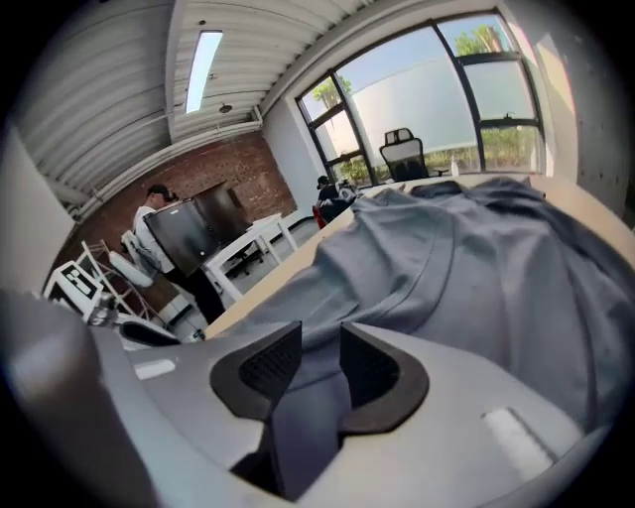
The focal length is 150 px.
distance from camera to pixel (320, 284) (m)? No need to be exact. Looks like 0.28 meters.
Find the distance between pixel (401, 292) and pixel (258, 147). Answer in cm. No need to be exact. 385 centimeters or so.
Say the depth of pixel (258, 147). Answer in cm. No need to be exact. I'd say 284 centimeters.
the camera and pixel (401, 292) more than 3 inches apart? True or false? True.
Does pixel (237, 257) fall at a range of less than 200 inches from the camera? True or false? True.
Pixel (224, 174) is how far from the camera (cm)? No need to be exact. I'd estimate 248 centimeters.
